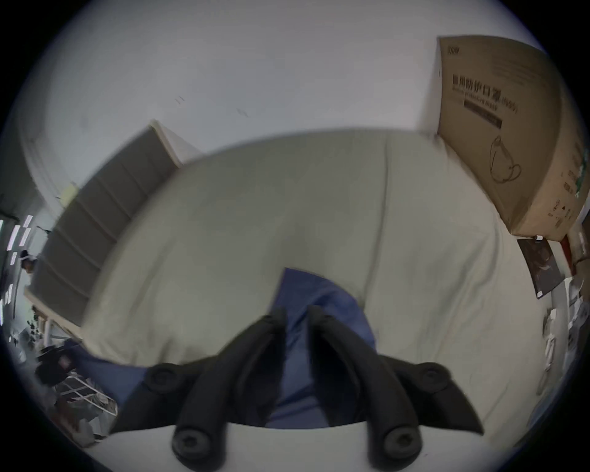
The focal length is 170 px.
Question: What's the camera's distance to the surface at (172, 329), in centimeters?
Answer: 25.5 centimeters

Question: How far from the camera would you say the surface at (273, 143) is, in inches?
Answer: 25.7 inches

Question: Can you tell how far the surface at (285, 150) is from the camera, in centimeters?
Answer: 57.8 centimeters

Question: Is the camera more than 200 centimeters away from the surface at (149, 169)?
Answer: no

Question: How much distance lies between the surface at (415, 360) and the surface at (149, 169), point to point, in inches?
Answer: 50.1 inches

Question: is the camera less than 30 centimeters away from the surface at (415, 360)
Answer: yes

